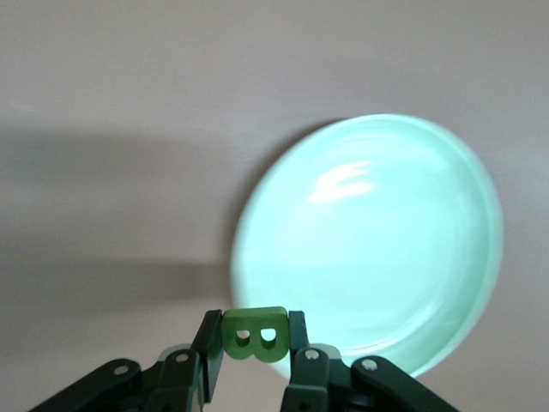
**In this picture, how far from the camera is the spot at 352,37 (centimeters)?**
approx. 23 centimeters

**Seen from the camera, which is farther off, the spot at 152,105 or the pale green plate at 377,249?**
the pale green plate at 377,249

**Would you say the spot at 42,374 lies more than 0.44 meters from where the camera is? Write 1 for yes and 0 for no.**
0

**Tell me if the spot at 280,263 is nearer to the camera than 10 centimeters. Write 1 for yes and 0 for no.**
0

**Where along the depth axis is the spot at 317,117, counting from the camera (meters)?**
approx. 0.23 meters

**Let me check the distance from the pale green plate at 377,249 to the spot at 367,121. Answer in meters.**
approx. 0.09 meters

